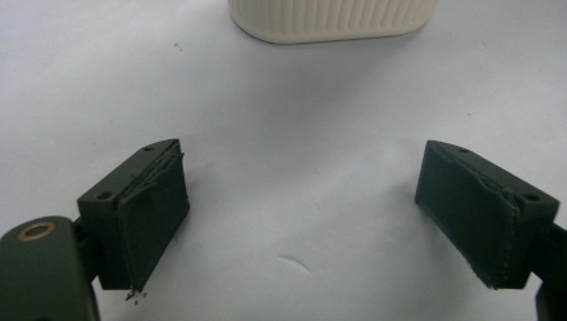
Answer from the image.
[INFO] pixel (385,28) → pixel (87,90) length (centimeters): 13.1
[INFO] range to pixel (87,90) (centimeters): 12.0
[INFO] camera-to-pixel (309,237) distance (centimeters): 9.7
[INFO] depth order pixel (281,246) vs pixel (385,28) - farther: pixel (385,28)
